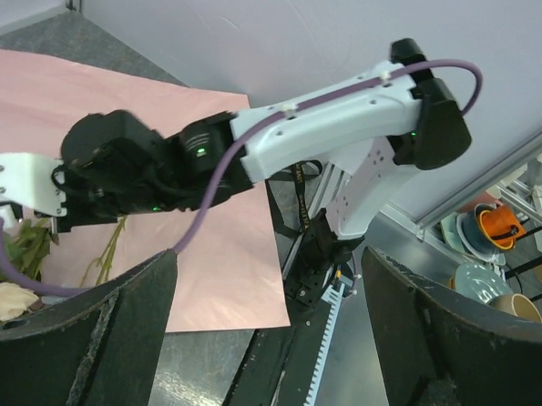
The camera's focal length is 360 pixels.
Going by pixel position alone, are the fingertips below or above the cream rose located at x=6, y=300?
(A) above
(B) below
(A)
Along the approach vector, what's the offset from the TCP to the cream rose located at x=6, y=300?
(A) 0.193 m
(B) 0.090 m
(B)
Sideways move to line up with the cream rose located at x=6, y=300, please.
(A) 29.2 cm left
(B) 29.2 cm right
(A)
